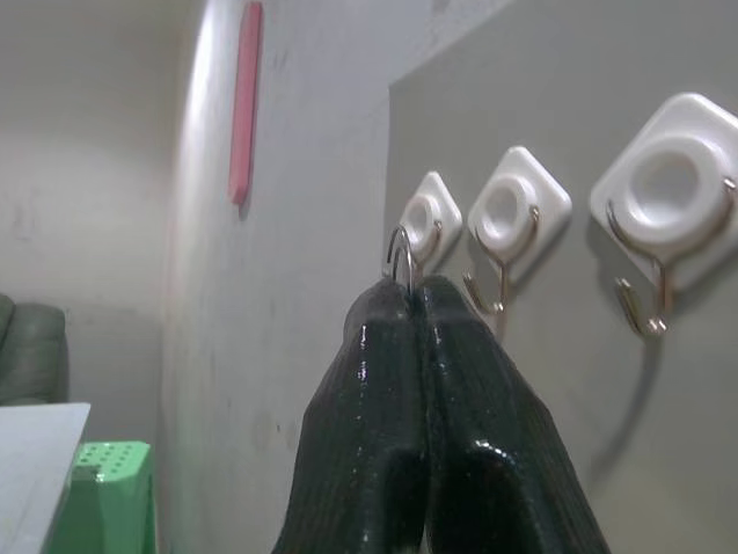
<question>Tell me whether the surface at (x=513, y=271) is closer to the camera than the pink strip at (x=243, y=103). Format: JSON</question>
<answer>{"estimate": true}</answer>
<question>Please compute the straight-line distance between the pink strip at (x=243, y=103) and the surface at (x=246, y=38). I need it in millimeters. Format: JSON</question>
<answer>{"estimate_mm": 90}</answer>
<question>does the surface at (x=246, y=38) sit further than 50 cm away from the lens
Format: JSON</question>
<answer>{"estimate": true}</answer>
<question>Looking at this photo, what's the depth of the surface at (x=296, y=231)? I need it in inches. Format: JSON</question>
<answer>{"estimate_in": 18.1}</answer>
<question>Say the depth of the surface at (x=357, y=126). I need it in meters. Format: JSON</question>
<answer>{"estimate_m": 0.340}</answer>
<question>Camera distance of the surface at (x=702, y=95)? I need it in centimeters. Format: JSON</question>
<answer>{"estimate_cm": 12.9}</answer>
